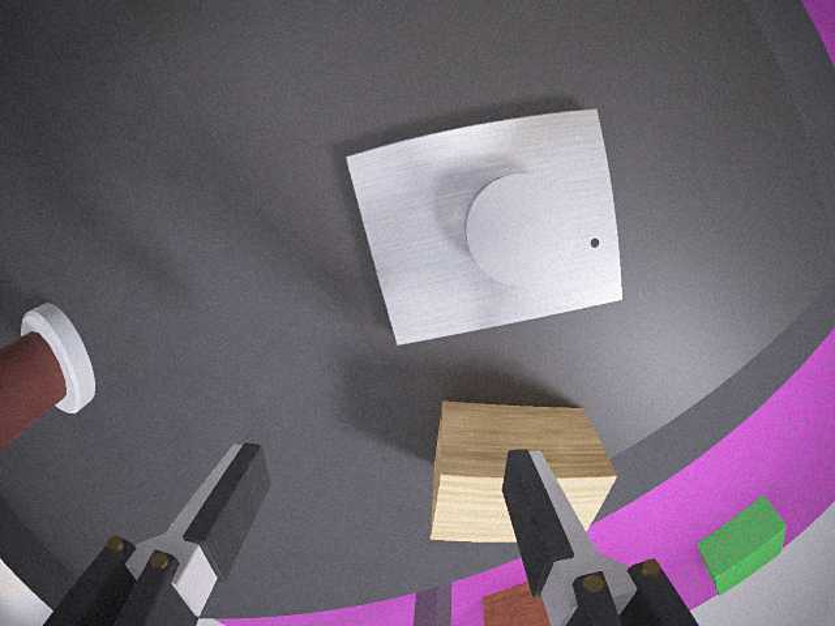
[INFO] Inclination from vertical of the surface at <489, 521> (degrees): 90°
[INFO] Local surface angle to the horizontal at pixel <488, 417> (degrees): 90°
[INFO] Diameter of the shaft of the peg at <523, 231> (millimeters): 40 millimeters
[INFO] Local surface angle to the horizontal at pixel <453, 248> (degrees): 0°
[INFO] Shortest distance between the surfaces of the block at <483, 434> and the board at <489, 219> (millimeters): 38 millimeters
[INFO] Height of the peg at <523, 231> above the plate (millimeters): 13 millimeters
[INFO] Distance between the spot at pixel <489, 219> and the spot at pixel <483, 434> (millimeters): 91 millimeters
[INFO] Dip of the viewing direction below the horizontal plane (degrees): 69°
